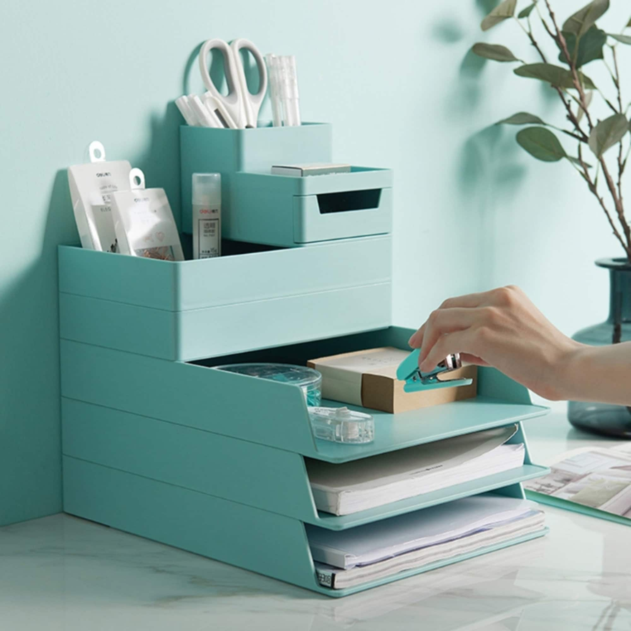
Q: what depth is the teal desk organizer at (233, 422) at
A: 1.48 meters
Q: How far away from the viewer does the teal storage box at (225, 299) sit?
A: 1.55 meters
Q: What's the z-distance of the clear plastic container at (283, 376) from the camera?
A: 1.59 meters
